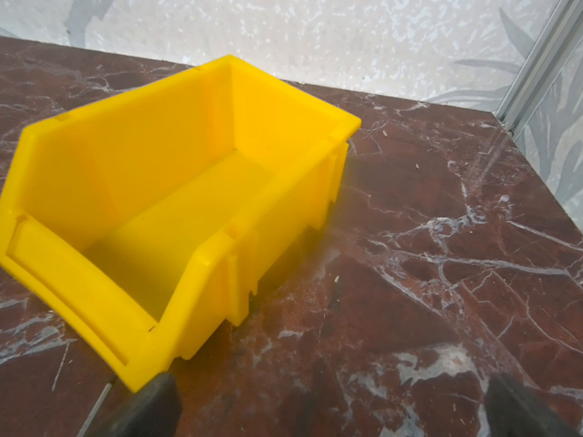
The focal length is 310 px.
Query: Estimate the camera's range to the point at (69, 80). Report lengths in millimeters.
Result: 358 millimeters.
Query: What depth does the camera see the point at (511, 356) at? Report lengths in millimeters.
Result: 191 millimeters.
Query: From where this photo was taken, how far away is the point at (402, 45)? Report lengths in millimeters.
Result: 412 millimeters.
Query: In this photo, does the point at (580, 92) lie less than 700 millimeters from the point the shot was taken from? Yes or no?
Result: Yes.
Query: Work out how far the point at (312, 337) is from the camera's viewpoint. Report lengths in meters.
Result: 0.193 meters.
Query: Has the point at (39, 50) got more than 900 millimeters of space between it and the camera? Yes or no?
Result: No.
